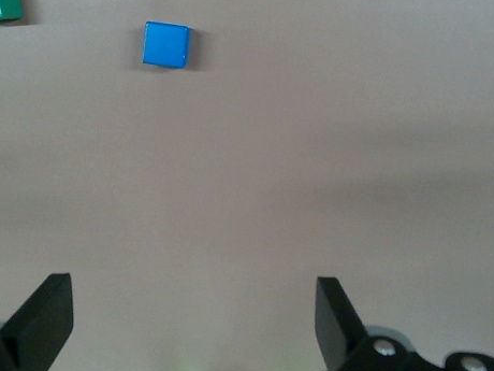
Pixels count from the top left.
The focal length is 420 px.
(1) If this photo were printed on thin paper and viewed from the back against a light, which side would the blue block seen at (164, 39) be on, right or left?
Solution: right
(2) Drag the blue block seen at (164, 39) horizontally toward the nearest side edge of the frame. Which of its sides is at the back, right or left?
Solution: right
